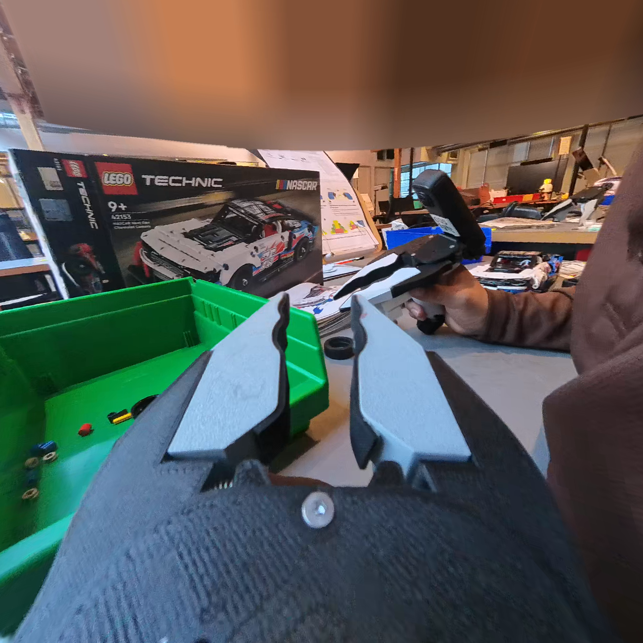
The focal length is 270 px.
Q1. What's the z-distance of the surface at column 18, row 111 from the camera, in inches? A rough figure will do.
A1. 165 in

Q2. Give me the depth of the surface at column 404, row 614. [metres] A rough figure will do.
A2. 0.04 m

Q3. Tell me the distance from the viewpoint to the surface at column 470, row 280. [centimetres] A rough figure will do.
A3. 34 cm

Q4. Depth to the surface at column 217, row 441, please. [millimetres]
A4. 65 mm

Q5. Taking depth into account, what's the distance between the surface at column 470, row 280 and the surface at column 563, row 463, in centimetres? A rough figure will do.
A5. 25 cm

